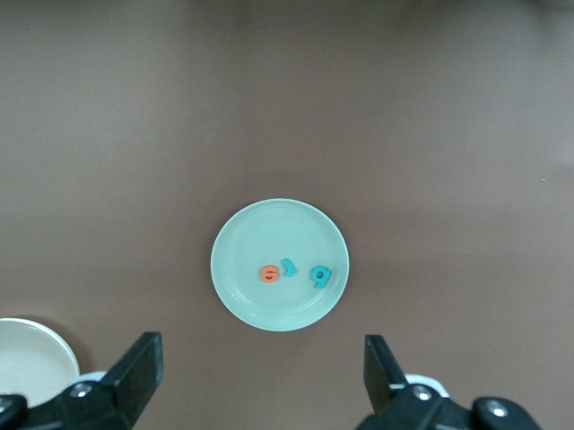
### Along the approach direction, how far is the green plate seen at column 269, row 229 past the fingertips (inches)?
13.7 inches or so.

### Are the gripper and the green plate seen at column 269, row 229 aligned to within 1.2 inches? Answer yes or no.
Yes.

